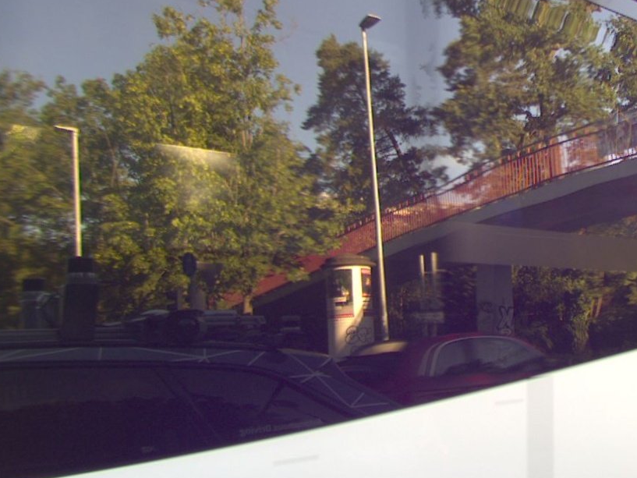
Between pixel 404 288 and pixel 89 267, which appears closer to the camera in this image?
pixel 89 267

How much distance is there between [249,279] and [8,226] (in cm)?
46

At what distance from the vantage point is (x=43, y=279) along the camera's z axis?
5.12ft

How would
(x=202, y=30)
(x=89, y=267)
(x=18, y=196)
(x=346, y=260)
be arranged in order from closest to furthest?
(x=18, y=196) < (x=89, y=267) < (x=202, y=30) < (x=346, y=260)

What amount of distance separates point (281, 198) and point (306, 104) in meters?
0.22

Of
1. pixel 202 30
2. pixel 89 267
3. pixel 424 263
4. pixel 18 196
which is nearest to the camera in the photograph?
pixel 18 196

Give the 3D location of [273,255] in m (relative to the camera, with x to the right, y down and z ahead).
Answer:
(-0.09, 0.03, 1.66)

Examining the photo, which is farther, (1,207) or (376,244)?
(376,244)

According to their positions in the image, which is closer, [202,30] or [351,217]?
[202,30]

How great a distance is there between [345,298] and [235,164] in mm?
362

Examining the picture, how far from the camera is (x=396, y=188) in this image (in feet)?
6.43

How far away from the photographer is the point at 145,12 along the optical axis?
1.59 metres

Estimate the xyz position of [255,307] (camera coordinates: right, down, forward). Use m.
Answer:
(-0.13, 0.14, 1.65)

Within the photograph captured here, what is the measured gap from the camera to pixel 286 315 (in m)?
1.67

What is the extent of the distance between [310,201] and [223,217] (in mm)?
198

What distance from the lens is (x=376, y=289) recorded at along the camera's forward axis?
1.78m

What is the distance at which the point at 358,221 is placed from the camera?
190 cm

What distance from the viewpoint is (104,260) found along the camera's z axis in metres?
1.51

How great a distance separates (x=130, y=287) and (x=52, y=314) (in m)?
0.14

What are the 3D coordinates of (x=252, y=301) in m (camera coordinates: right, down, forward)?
(-0.12, 0.11, 1.51)

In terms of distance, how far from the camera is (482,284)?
77.6 inches

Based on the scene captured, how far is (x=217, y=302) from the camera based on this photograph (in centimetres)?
159

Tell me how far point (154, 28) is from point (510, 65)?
980mm
